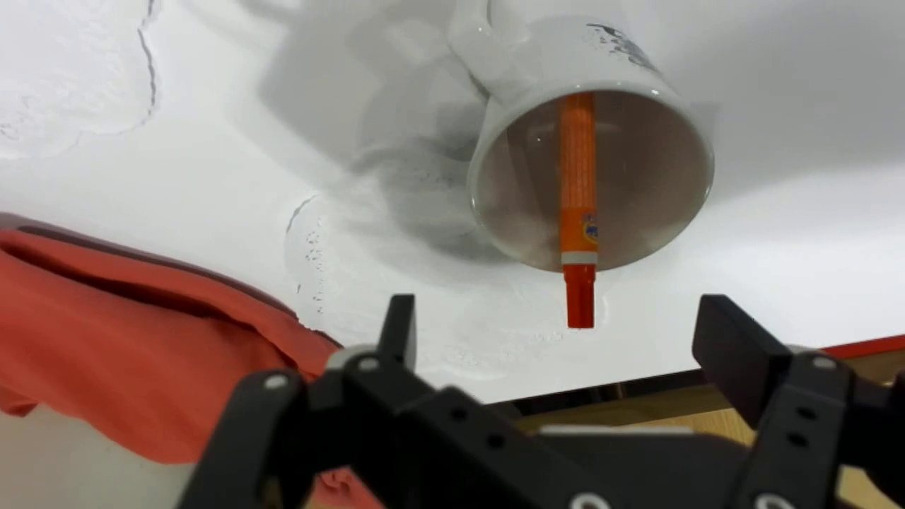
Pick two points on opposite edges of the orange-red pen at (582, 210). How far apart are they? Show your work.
Physical span ≈ 1.5 cm
Opposite edges: (561, 210), (596, 210)
Span in pixels = 596 − 561 = 35 px
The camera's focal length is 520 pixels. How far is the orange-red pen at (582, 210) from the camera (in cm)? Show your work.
Distance = focal length × physical span / span in pixels = 520 × 1.5 / 35 = 22.3 cm
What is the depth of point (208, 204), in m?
0.34
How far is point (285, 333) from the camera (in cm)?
39.2
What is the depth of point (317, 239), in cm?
35.3
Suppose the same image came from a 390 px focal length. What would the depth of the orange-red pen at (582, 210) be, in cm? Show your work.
Distance = focal length × physical span / span in pixels = 390 × 1.5 / 35 = 16.7 cm
